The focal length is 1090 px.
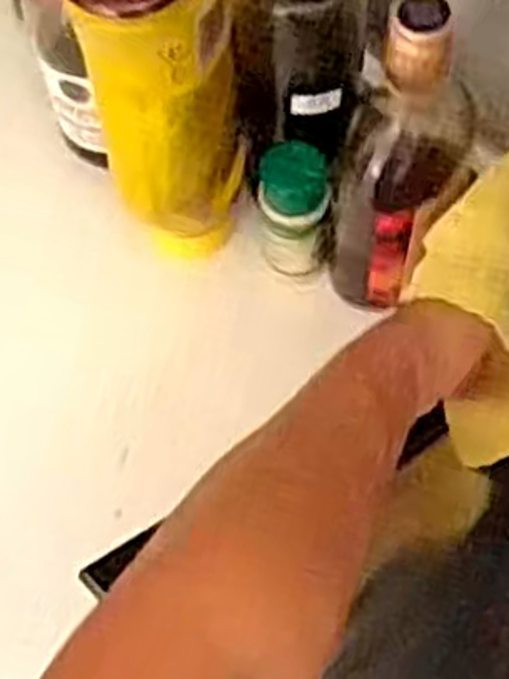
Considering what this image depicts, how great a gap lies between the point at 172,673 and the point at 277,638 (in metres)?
0.041

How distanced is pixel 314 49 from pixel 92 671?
0.353 m

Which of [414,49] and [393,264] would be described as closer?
[414,49]

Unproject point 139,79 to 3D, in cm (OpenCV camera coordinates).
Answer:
(-5.1, -11.7, 49.8)

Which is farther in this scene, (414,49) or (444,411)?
(444,411)

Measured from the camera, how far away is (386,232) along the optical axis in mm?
561

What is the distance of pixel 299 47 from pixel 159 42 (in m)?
0.100

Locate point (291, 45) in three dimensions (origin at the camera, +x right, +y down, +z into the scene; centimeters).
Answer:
(1.9, -14.8, 55.5)

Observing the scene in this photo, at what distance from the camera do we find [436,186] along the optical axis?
565mm

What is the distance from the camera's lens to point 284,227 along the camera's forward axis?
0.611 m

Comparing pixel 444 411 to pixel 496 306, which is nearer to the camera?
pixel 496 306

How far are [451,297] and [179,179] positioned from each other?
15.9 cm

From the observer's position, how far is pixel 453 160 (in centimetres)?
56.2

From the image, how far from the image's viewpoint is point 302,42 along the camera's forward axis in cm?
55.4

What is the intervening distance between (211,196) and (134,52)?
0.448ft

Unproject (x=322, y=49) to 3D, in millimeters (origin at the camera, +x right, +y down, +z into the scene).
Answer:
(35, -148, 558)

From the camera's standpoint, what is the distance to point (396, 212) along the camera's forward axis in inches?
22.16

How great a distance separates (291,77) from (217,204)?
88 millimetres

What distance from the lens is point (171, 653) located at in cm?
32.3

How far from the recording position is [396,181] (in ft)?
1.815

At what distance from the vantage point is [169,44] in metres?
0.486
